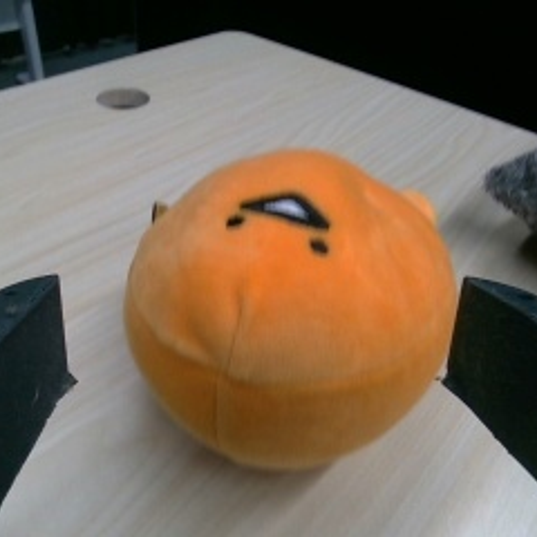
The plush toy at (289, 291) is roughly 12 cm across.
